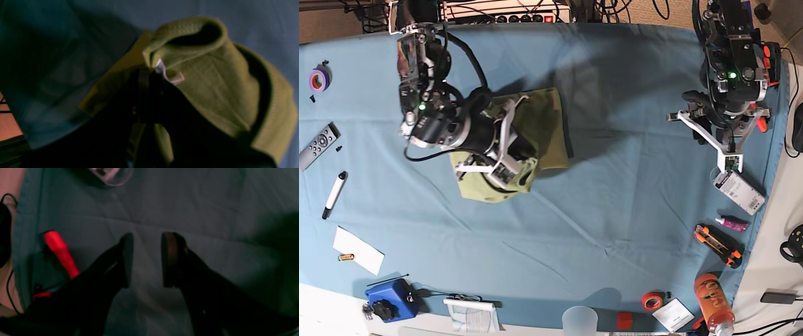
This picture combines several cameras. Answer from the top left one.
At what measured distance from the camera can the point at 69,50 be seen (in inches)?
7.52

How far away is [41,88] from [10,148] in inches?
6.41

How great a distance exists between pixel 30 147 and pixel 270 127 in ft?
1.08

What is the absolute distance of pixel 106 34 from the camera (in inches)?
7.65

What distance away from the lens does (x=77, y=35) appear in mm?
193

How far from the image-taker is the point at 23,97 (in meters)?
0.18

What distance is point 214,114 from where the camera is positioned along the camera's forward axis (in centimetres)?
17.0

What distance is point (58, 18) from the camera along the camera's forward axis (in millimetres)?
195

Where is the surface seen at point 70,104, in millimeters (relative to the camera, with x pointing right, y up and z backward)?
(-114, -30, -184)

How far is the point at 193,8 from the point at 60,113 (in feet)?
0.83

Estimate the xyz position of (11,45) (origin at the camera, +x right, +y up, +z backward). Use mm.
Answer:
(-210, 58, -191)

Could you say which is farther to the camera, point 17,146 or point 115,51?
point 17,146

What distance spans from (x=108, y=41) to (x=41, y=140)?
6.82 inches

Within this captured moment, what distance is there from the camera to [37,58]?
189 millimetres

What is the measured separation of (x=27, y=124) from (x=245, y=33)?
1.146 feet

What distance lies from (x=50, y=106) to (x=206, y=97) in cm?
21.9

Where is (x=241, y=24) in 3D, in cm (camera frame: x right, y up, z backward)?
(14.1, 9.2, -19.5)

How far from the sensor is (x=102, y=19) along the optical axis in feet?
0.64

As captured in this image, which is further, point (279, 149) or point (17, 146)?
point (17, 146)

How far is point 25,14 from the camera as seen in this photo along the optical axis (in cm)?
19.5

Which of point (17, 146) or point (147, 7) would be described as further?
point (17, 146)
